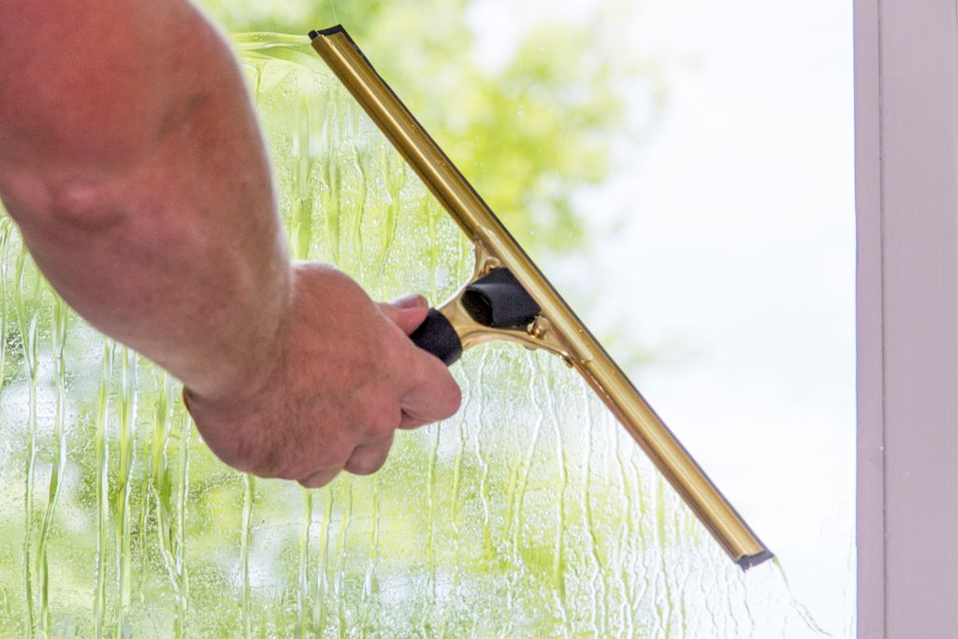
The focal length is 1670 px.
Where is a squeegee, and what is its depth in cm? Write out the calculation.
Pixel: (524, 301)
Edge pixels: (310, 33), (747, 569)
Apparent size = sqrt((747 - 310)^2 + (569 - 33)^2) = 692 px
Real size ≈ 34.0 cm
Distance from the camera = focal length * real size / apparent size = 1670 * 34.0 / 692 = 82.1 cm
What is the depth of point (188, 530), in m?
1.022
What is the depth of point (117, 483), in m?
1.034
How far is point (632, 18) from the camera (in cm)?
96.0
